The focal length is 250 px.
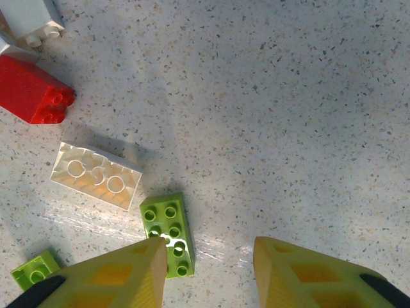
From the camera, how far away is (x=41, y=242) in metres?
0.218

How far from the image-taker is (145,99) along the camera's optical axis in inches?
7.85

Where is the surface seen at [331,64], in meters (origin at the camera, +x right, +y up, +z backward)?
(0.098, 0.071, -0.193)

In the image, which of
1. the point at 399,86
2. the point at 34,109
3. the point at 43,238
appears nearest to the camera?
the point at 34,109

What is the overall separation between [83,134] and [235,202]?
137 mm

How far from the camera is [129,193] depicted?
18.6 cm

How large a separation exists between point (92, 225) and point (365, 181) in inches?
9.17

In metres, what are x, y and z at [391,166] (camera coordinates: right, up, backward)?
(0.151, -0.008, -0.202)

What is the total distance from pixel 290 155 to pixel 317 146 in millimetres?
23

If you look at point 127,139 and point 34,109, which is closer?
point 34,109

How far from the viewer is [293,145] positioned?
20.2 centimetres

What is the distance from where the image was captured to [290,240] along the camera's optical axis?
212 mm

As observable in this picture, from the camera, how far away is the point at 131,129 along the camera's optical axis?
7.99 inches

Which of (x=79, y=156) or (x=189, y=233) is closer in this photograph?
(x=79, y=156)

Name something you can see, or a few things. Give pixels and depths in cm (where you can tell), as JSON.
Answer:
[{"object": "cream brick", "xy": [96, 175], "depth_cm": 18.7}, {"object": "green brick", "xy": [168, 234]}, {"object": "white brick", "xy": [29, 18], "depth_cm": 17.8}, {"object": "red brick", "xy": [32, 89], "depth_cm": 16.9}]

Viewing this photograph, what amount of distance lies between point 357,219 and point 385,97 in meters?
0.101

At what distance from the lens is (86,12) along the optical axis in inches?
7.55

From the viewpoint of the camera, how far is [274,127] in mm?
200
